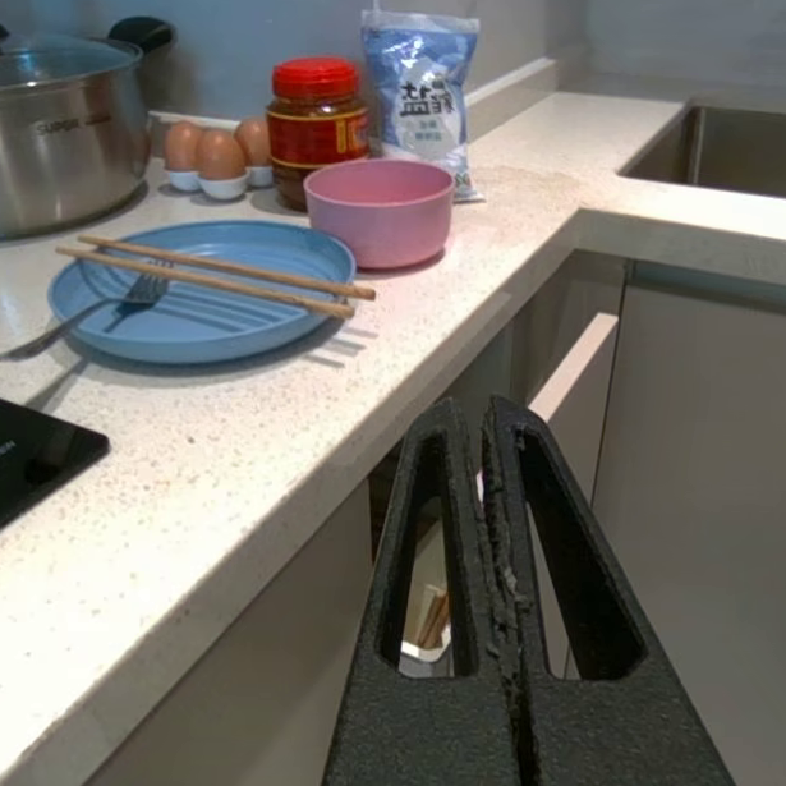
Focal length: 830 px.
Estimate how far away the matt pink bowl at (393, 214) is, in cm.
61.2
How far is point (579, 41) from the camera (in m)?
1.158
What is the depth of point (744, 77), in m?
1.147
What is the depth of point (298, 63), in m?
0.691
